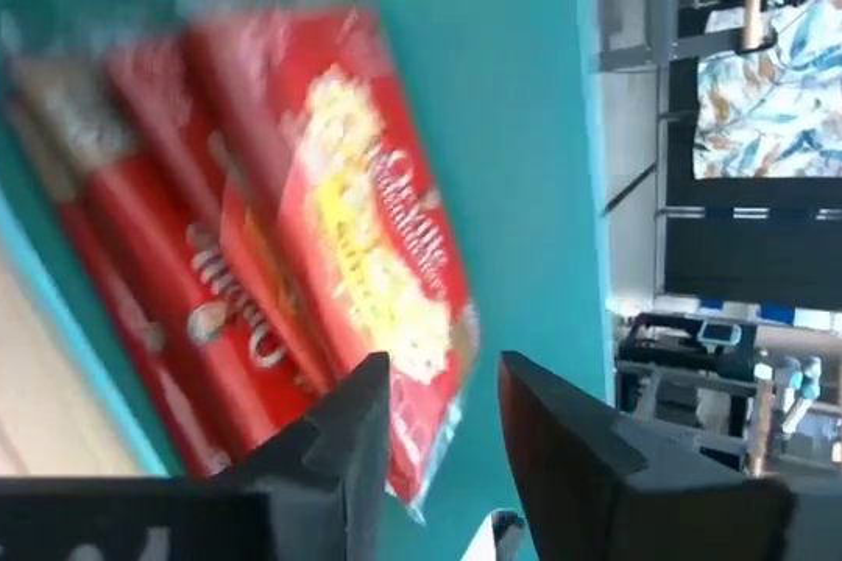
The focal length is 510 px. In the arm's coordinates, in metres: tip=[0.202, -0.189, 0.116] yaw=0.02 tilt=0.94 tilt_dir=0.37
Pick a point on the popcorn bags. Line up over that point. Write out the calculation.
Popcorn bags: at (328, 267)
Going straight down, the gripper lands at: (223, 326)
Offset right in the image: about 0.017 m
Offset up in the image: about 0.020 m
Image right, in the arm's axes = (cos(yaw), sin(yaw)) = (cos(0.02), sin(0.02)) = (1.000, 0.020)
Image up, in the arm's axes = (-sin(yaw), cos(yaw)) = (-0.020, 1.000)
Move = offset right * image right + offset up * image up = 0.017 * (1.000, 0.020) + 0.020 * (-0.020, 1.000) = (0.017, 0.020) m
Target = tip + move = (0.202, -0.189) + (0.017, 0.020) = (0.219, -0.169) m
Length of the move = sqrt(0.017^2 + 0.020^2) = 0.026 m
Lined up to begin with (within 0.02 m)? 0.026 >= 0.02, so no
